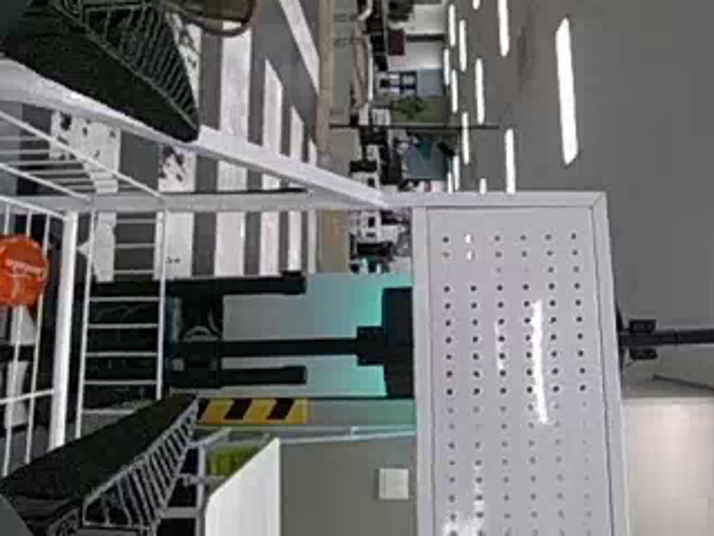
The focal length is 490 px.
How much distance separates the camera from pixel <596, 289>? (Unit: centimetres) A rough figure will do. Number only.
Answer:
44
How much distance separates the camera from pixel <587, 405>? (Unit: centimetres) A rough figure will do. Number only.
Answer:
43
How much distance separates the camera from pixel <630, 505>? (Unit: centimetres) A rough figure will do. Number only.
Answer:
191
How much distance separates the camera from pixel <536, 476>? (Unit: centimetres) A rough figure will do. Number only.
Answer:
43
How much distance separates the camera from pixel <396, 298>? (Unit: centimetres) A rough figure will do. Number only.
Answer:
151
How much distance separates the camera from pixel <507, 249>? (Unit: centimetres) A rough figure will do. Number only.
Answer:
45
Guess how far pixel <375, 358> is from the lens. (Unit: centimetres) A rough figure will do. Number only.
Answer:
137
